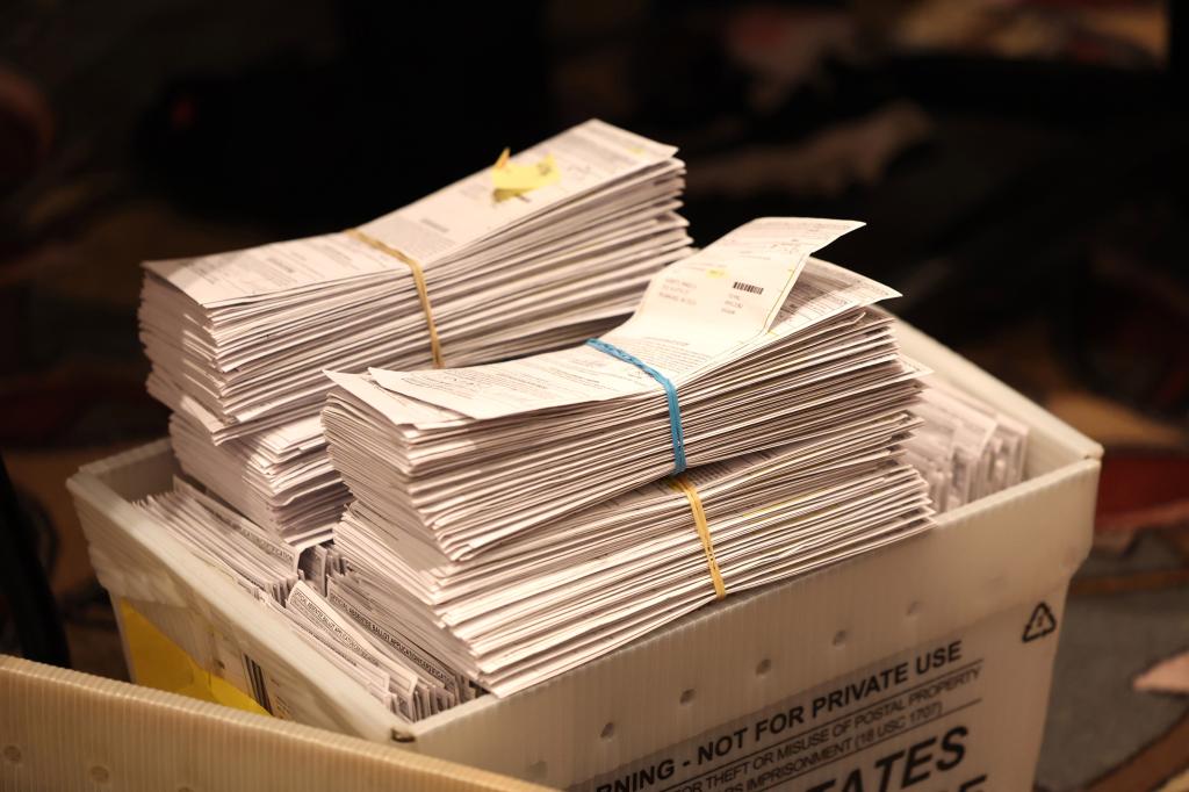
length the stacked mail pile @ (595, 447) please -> 0.290 metres.
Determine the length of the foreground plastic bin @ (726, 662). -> 0.456 metres.
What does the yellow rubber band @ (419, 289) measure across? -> 0.005 metres.
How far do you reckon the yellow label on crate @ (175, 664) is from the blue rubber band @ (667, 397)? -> 0.304 metres.
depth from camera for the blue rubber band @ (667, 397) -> 1.046 metres.
